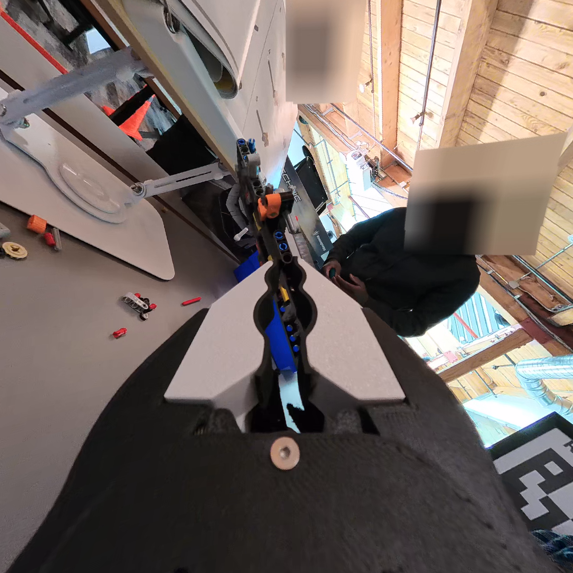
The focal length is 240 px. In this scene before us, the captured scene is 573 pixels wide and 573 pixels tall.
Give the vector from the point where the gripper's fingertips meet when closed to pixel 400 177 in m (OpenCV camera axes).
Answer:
(2.246, -2.136, 4.603)

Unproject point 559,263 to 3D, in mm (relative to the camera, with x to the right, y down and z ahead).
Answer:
(3273, -270, 2886)

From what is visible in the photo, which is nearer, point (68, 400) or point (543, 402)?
point (68, 400)

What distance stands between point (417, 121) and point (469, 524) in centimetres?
484.1

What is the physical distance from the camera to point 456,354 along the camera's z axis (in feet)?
14.88

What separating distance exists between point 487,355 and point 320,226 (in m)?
3.94

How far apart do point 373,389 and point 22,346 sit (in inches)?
7.77

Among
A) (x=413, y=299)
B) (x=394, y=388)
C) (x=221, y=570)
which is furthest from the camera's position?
(x=413, y=299)

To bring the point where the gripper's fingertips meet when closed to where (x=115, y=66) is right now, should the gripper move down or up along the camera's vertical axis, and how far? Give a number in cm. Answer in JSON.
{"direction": "up", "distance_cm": 14.9}

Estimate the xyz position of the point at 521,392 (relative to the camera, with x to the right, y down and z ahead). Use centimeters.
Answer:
(400.2, 181.4, 409.9)

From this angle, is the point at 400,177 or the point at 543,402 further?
the point at 400,177

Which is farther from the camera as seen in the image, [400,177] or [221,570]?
[400,177]

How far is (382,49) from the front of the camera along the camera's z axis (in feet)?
10.29

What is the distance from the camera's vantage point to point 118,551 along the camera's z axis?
38 millimetres

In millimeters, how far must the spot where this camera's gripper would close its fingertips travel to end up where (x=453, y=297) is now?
829

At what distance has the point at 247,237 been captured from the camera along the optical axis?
66.1 centimetres

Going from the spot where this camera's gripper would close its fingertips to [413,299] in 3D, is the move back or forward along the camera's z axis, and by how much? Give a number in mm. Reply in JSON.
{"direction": "forward", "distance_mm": 690}

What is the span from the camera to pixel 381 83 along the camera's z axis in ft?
11.44

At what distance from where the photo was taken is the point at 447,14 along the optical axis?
8.155 feet

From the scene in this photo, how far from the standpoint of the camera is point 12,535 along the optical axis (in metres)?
0.10

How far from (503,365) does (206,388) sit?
229.68 inches

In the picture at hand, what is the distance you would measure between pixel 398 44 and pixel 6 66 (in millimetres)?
4501

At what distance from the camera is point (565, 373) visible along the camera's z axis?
8.615 ft

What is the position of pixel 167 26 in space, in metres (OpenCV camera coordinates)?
(-0.074, -0.162, 0.150)

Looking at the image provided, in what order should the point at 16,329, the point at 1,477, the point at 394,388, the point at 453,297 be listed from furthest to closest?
the point at 453,297
the point at 16,329
the point at 1,477
the point at 394,388

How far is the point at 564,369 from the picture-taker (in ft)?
8.59

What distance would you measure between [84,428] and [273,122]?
15.36 inches
